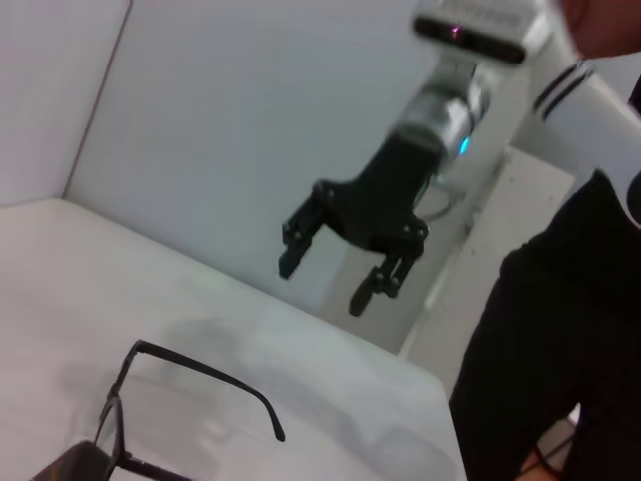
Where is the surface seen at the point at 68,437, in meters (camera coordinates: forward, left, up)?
(0.408, 0.162, -0.128)

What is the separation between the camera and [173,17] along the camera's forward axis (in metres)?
0.77

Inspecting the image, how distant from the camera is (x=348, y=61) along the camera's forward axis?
30.62 inches

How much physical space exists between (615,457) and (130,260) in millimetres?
721

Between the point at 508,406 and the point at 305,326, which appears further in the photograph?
the point at 508,406

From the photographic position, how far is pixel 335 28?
0.77 m

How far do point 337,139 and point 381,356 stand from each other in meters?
0.29

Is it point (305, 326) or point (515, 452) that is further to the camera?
point (515, 452)

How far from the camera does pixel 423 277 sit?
193.2 centimetres

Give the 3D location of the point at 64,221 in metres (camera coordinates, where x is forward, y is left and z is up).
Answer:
(0.749, 0.304, 0.026)

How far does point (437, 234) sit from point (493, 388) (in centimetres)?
94.7

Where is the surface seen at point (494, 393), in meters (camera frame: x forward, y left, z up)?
(1.000, -0.293, -0.244)

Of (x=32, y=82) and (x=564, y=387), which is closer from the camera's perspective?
(x=32, y=82)

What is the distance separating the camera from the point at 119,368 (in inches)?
20.13

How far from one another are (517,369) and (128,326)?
0.65 metres

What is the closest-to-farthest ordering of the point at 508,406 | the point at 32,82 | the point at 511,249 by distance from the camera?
the point at 32,82 < the point at 508,406 < the point at 511,249

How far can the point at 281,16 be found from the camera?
0.77m

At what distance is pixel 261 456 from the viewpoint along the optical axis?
483mm

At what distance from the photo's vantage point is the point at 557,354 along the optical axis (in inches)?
36.68

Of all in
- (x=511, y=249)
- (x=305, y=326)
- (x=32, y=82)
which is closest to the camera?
(x=32, y=82)

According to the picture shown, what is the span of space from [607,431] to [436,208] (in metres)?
1.05

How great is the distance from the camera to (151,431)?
1.484 feet

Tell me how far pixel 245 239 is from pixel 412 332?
124.7 cm
